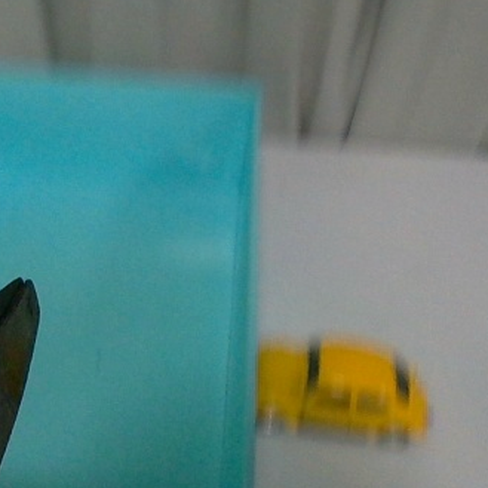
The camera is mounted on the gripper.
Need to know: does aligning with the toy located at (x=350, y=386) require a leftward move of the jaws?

No.

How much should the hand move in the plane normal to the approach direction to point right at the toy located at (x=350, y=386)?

It's 6.5 cm to the right and 19.4 cm down.

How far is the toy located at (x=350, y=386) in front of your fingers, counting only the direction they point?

13.5 cm from the fingertips.

